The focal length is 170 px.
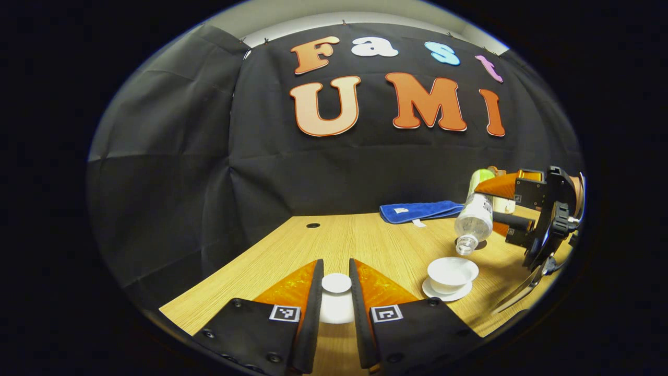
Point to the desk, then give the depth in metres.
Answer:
(360, 245), 0.461 metres

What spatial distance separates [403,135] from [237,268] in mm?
795

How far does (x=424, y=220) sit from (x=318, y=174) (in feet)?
1.686

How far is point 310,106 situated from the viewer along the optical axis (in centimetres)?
68.0

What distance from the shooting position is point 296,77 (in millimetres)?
650

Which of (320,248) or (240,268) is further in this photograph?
(320,248)

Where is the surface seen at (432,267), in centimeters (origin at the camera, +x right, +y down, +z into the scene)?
(16.7, 14.5, 21.4)

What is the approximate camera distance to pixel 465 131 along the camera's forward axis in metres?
0.552

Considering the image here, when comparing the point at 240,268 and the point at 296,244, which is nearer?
the point at 240,268

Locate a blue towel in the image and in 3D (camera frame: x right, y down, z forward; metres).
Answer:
[417,211], at (0.357, 0.097, 0.635)

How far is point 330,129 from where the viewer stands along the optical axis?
27.35 inches

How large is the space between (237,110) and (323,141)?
1.541ft

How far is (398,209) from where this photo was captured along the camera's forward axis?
2.252 ft

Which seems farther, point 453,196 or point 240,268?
point 453,196

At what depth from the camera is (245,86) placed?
615 millimetres

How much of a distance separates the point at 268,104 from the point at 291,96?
0.404ft

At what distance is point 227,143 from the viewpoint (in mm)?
636

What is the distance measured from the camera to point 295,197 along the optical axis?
79.8 cm

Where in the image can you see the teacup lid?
[336, 282]

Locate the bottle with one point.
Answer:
(474, 222)

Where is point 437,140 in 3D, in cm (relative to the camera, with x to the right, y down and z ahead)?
(47.2, -26.0, 61.5)
